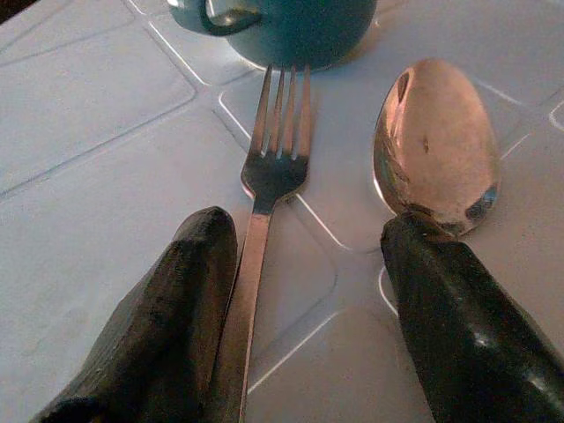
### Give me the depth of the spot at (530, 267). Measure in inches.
About 3.9 inches from the camera.

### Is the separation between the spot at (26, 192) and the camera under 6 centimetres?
no

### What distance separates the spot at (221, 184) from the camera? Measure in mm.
121 millimetres from the camera.

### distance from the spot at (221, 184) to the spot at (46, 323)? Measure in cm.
About 6.3 centimetres, straight-line.

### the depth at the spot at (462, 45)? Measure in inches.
7.0 inches from the camera.

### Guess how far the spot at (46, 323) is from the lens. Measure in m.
About 0.094 metres.

